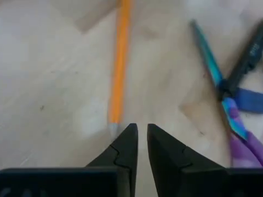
> Where along the depth axis is the orange pencil at pixel <119, 65>, counting from the camera?
About 129 millimeters
> Which horizontal and vertical shift centers the end effector on the orange pencil at pixel <119, 65>?
16 millimeters left; 35 millimeters up
